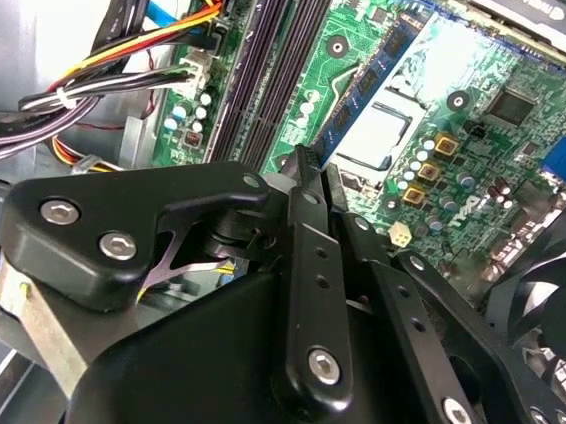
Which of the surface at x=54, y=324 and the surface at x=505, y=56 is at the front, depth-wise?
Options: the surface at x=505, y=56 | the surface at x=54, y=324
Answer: the surface at x=54, y=324
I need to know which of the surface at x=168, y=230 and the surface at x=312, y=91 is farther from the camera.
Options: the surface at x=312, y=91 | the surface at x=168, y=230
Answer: the surface at x=312, y=91
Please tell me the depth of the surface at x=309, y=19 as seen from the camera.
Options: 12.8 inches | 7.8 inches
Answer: 7.8 inches
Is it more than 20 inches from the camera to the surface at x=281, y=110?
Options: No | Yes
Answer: No
